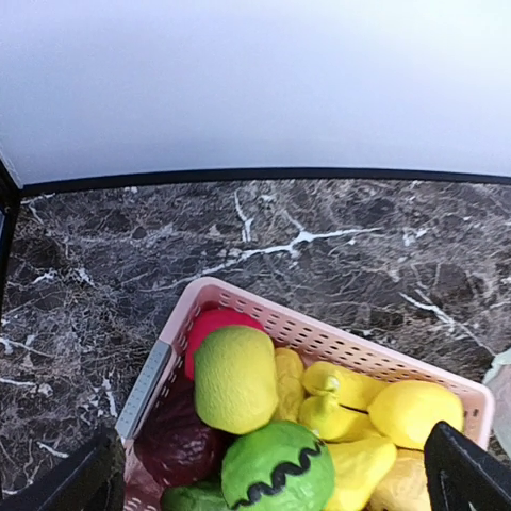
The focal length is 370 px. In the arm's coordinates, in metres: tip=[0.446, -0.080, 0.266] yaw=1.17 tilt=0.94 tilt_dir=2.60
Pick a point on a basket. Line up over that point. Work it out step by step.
Basket: at (317, 341)
Spot straight below the gripper: (236, 445)
Error right in the picture: about 0.073 m
Error up in the picture: about 0.089 m
Picture right, in the arm's axes = (cos(yaw), sin(yaw)) = (cos(1.17), sin(1.17)) = (0.390, 0.921)
Picture up, in the arm's axes = (-sin(yaw), cos(yaw)) = (-0.921, 0.390)
Move = error right * picture right + error up * picture up = 0.073 * (0.390, 0.921) + 0.089 * (-0.921, 0.390) = (-0.053, 0.102) m
New position = tip + move = (0.446, -0.080) + (-0.053, 0.102) = (0.393, 0.022) m
Length of the move = sqrt((-0.053)^2 + 0.102^2) = 0.115 m
Lined up to begin with (within 0.02 m)? 0.115 >= 0.02, so no
